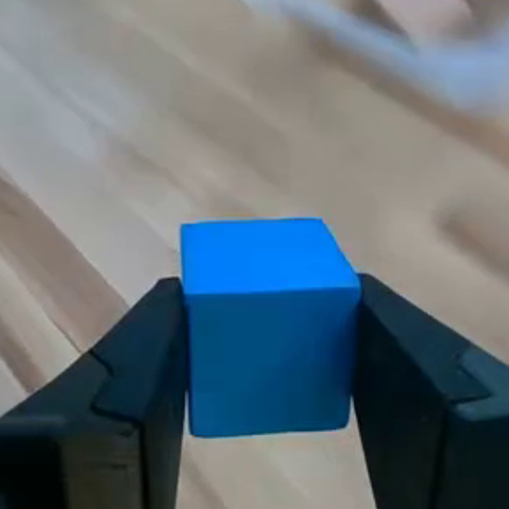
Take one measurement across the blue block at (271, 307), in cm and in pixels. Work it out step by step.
Real size ~ 3.9 cm
Endpoints: (268, 220), (276, 431)
Size in pixels = sqrt((276 - 268)**2 + (431 - 220)**2) = 211 px
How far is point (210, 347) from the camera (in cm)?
9.4
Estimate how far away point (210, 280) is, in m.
0.094
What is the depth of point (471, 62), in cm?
28.3
